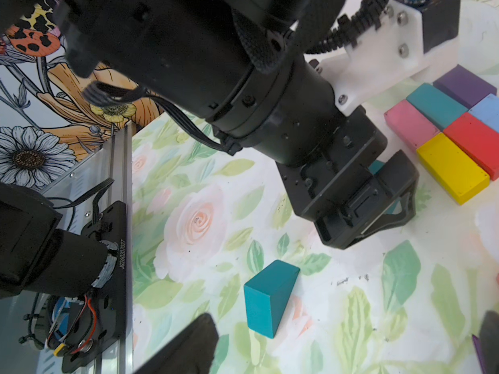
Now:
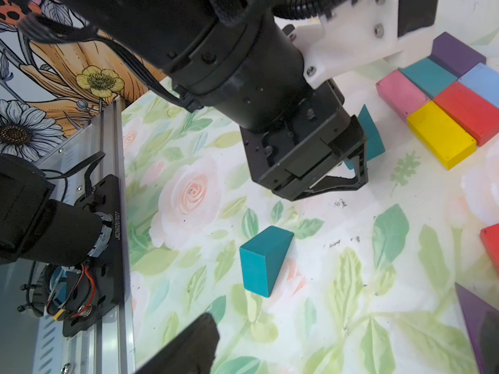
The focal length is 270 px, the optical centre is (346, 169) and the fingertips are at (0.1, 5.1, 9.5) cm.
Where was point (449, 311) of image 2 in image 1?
[465, 363]
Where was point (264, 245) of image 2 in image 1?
[270, 282]
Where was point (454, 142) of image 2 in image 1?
[466, 176]
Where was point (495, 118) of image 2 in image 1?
out of view
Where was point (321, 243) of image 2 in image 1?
[328, 281]
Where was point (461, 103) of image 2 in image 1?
[472, 135]
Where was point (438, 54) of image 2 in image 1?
[447, 84]
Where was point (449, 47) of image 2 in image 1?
[457, 78]
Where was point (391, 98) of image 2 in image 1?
[400, 129]
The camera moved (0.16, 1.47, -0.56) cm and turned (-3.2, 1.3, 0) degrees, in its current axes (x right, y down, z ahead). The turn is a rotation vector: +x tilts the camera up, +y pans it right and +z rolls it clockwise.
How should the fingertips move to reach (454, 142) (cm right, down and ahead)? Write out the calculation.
Same point in image 1: (466, 176)
Lens distortion: small, but non-square pixels can throw off triangulation
Depth ≈ 22.8 cm
Right of the camera = (x − centre x) × depth ÷ focal length = (454 − 346) × 22.8 ÷ 270 = 9.1 cm
Down from the camera = (y − centre y) × depth ÷ focal length = (142 − 169) × 22.8 ÷ 270 = -2.3 cm
Offset = (right, down, depth) − fingertips = (9.1, -2.3, 22.8) − (0.1, 5.1, 9.5) = (9.0, -7.4, 13.3) cm
Between the fingers? no
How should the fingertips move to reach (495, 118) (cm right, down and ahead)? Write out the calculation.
Same point in image 1: out of view, so can't triangulate
Depth ≈ 22.6 cm
Right of the camera ≈ 12.5 cm
Down from the camera ≈ -4.0 cm
Offset = (right, down, depth) − fingertips = (12.5, -4.0, 22.6) − (0.1, 5.1, 9.5) = (12.4, -9.1, 13.1) cm
Between the fingers? no
